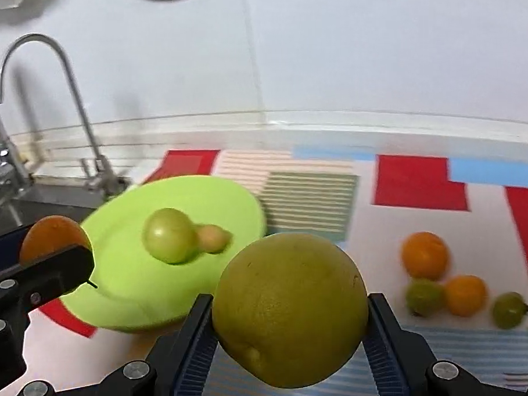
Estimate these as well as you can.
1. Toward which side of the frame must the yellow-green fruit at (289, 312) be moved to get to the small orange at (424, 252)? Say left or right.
Right
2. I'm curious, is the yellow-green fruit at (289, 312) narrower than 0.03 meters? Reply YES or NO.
NO
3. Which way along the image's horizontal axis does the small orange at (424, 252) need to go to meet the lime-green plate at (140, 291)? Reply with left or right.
Left
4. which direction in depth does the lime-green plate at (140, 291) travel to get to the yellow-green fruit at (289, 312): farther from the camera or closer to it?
Closer
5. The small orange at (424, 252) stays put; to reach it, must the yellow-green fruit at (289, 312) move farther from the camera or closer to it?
Farther
